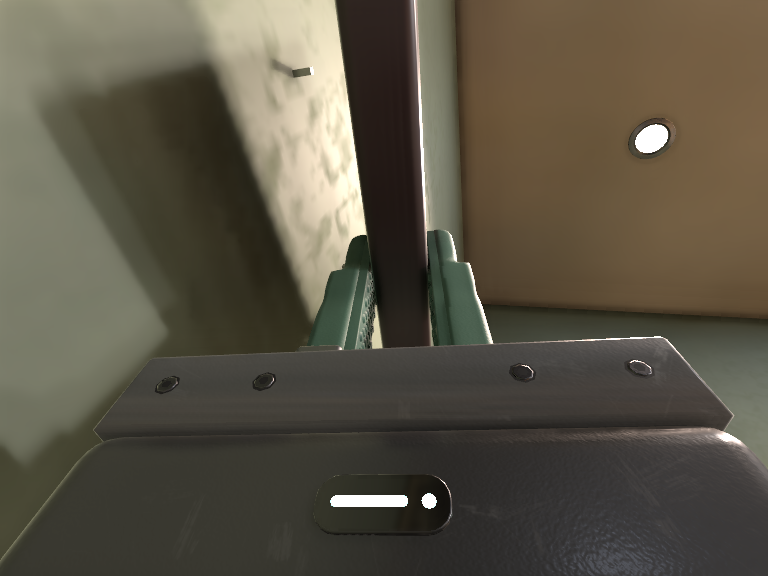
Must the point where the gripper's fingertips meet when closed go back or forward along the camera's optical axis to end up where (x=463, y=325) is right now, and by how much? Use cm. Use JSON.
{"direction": "back", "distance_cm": 6.2}

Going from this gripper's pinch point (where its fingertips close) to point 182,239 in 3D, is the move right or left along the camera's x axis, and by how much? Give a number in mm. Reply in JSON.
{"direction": "left", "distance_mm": 94}

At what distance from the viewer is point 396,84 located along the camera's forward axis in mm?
101

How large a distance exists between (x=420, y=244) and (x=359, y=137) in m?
0.040

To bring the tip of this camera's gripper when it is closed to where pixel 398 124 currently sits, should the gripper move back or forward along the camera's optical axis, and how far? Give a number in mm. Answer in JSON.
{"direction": "back", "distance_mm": 57}

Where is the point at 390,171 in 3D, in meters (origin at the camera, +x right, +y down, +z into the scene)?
(0.002, -0.036, 0.114)

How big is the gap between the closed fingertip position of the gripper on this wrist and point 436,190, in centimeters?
55.9

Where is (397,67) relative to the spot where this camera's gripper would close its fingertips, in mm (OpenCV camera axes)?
(-4, -43, -65)

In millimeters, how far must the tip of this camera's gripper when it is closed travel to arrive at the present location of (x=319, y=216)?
126

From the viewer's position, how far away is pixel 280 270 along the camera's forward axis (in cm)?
22.7

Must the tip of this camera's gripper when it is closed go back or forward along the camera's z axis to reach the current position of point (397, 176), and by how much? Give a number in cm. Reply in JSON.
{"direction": "back", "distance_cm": 4.9}

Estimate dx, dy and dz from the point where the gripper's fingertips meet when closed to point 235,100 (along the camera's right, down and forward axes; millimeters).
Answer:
(-82, -78, 22)

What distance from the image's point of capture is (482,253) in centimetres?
112.7

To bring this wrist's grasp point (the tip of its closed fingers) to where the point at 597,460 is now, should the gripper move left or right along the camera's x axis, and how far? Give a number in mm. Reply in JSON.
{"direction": "right", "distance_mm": 23}

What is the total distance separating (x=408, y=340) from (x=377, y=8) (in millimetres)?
109

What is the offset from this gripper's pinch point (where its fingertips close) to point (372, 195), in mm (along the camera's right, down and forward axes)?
(-11, -14, -45)

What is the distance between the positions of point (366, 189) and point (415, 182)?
0.016 m

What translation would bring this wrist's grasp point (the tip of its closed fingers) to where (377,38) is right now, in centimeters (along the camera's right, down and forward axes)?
(-0.9, -4.9, -6.8)

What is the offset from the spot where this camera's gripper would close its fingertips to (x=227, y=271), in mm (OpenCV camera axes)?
(-86, 7, 21)

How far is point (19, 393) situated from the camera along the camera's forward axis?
107 mm
